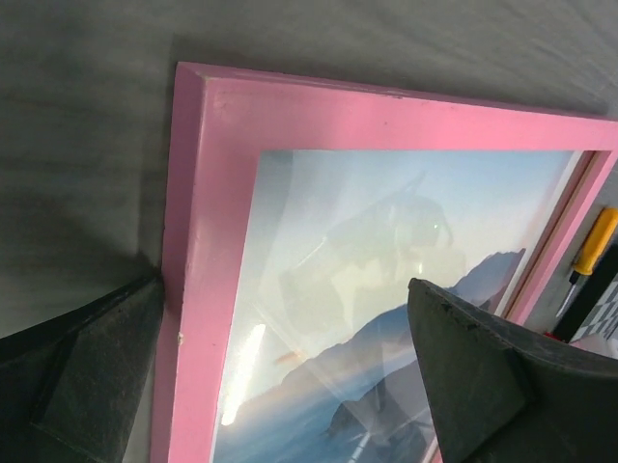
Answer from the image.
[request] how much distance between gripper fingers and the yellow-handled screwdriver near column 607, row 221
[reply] approx 416 mm
